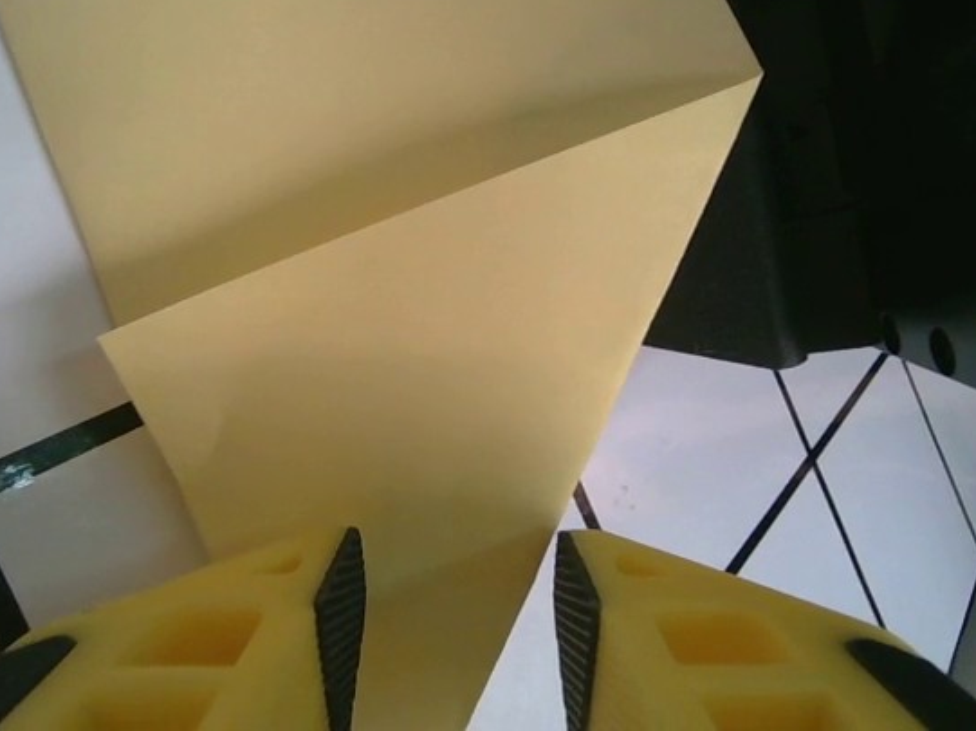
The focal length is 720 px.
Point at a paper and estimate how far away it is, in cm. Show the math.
Position in the image: (390, 125)
Opposite edges: (121, 323), (744, 109)
Size in the image = sqrt((744 - 121)^2 + (323 - 109)^2) = 659 px
Actual size ≈ 9.2 cm
Depth = focal length * actual size / size in the image = 720 * 9.2 / 659 = 10.1 cm
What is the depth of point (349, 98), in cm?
10.2
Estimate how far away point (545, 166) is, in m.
0.09
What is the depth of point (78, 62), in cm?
10.4
